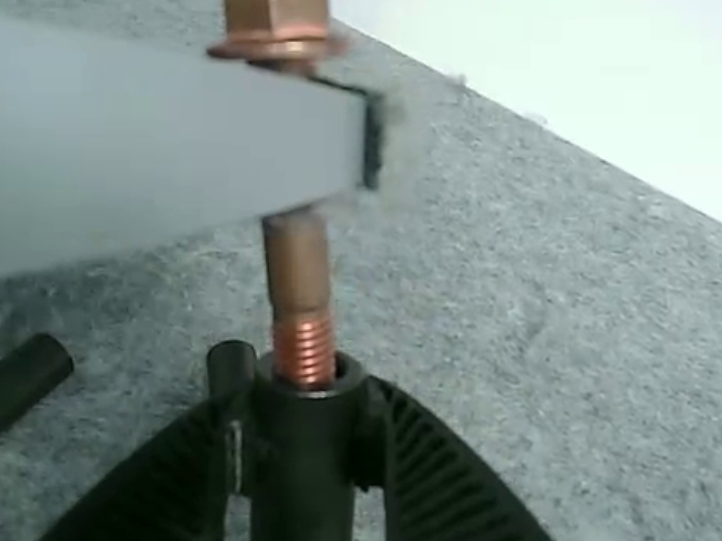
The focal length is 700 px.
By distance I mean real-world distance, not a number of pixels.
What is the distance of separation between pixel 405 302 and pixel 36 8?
1.010 feet

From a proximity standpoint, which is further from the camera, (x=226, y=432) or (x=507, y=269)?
(x=507, y=269)

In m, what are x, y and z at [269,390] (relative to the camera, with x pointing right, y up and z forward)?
(-0.014, -0.018, 0.103)

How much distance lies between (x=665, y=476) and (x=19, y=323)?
243mm

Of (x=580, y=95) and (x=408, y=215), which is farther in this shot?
(x=580, y=95)

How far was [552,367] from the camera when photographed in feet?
0.971

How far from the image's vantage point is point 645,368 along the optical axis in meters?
0.310

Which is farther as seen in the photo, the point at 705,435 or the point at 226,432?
the point at 705,435

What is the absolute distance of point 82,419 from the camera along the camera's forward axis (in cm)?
22.3

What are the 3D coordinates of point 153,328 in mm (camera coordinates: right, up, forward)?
(-77, -22, 258)

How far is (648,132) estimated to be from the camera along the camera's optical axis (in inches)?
17.24

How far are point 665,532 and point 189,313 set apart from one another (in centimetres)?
18.8

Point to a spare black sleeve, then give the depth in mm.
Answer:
[11,388], 214 mm

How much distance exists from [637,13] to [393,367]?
280 millimetres

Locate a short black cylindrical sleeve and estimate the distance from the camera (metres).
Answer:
(297,472), 0.107 metres

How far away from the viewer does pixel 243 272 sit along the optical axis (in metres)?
0.292

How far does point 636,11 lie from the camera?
0.414 metres

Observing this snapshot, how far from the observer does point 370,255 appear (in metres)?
0.322

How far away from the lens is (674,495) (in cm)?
26.0
